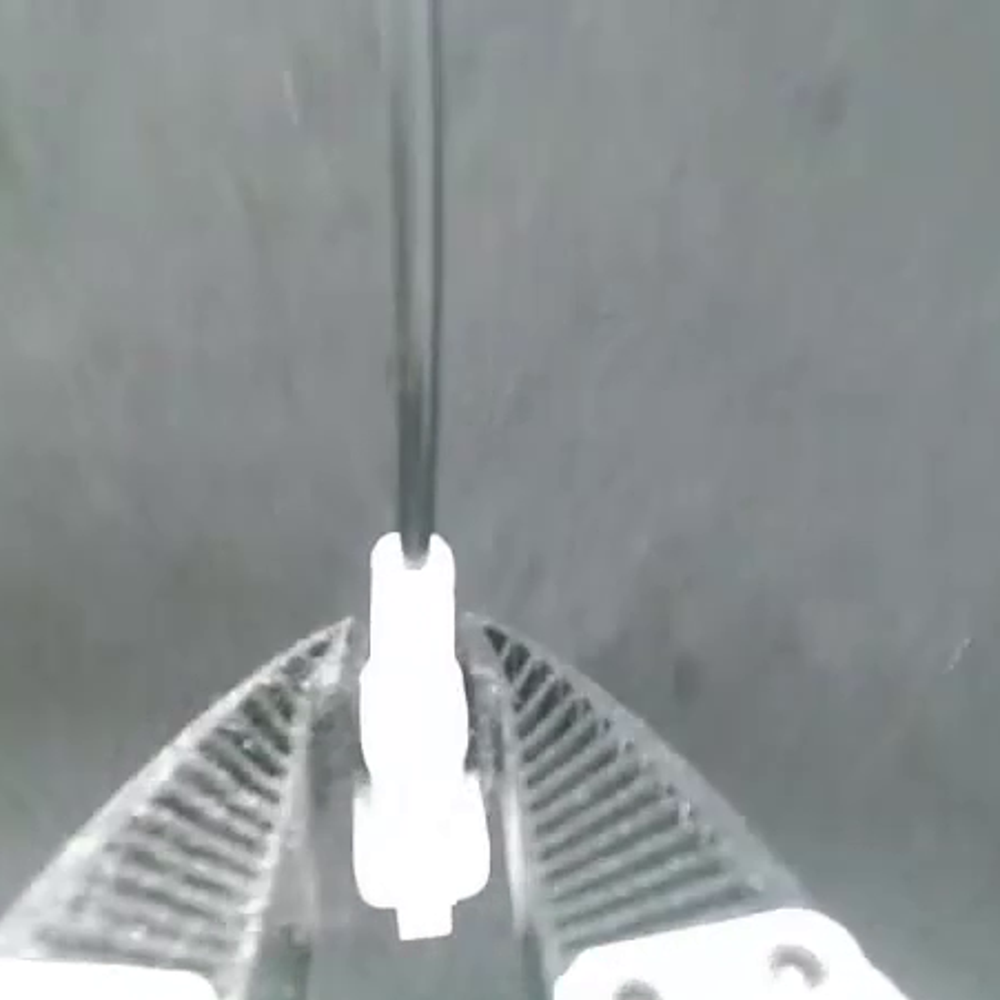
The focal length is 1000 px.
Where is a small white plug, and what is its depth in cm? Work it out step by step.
Location: (409, 732)
Endpoints: (421, 557), (421, 939)
Size in the image = 939 - 557 = 382 px
Real size ~ 4.5 cm
Distance = focal length * real size / size in the image = 1000 * 4.5 / 382 = 11.8 cm
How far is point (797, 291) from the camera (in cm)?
20.9
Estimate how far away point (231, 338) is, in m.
0.194
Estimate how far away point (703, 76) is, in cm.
21.3
